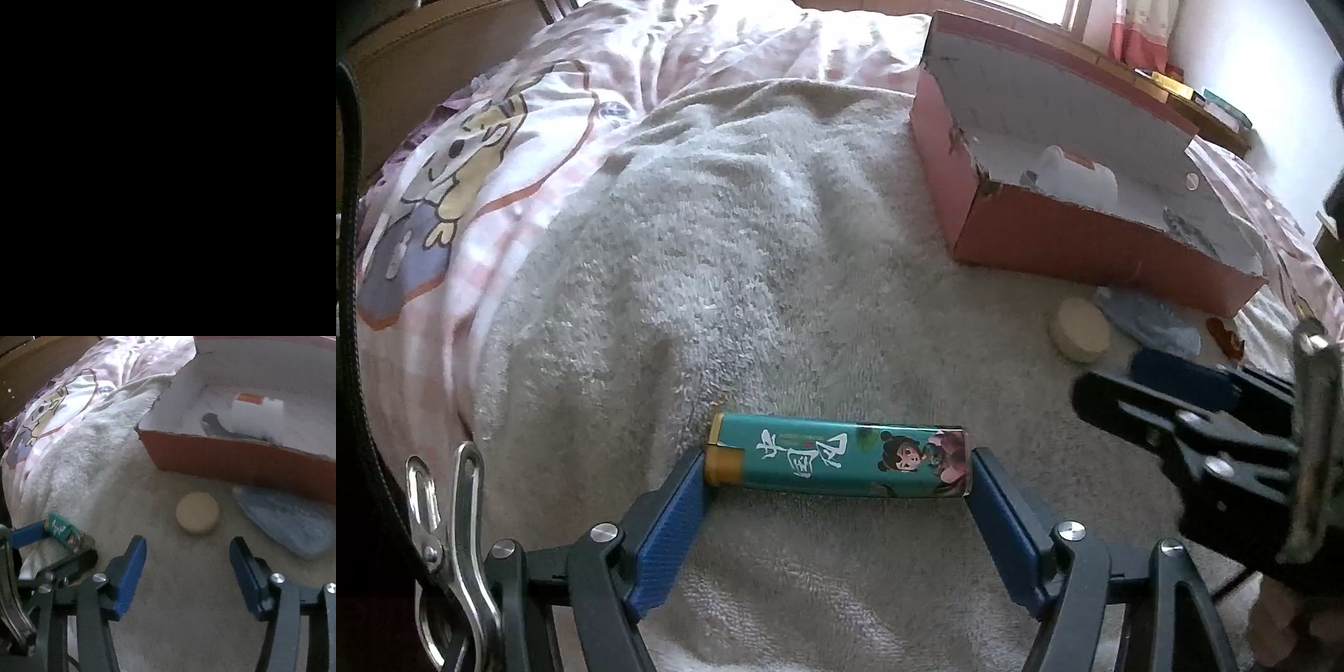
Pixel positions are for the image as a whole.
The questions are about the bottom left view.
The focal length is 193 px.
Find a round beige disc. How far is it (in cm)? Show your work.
Pixel: (197, 508)
Opposite edges: (175, 510), (219, 516)
Size in the image = sqrt((219 - 175)**2 + (516 - 510)**2) = 44 px
Physical size ~ 3.3 cm
Distance = focal length * physical size / size in the image = 193 * 3.3 / 44 = 14.5 cm
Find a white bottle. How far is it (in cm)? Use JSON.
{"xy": [257, 414], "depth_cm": 14.2}
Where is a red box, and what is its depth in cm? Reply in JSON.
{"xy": [257, 464], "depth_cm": 12.2}
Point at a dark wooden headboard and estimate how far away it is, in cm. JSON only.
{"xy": [52, 357], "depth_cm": 54.9}
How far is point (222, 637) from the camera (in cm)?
9.5
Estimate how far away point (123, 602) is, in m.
0.069
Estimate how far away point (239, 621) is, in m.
0.098
